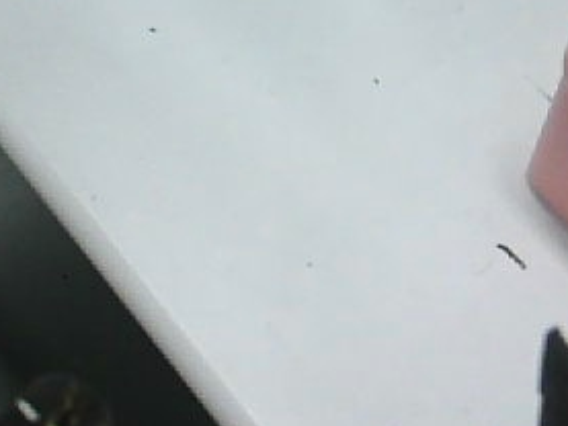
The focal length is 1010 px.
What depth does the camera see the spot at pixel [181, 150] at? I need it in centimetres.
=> Approximately 44.3 centimetres.
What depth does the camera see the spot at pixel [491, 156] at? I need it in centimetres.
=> Approximately 45.2 centimetres.
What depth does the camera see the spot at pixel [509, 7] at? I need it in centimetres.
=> Approximately 48.6 centimetres.
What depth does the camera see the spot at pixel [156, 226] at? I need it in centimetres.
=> Approximately 42.8 centimetres.
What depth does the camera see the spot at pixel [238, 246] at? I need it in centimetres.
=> Approximately 42.7 centimetres.
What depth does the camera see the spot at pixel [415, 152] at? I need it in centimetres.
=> Approximately 45.1 centimetres.
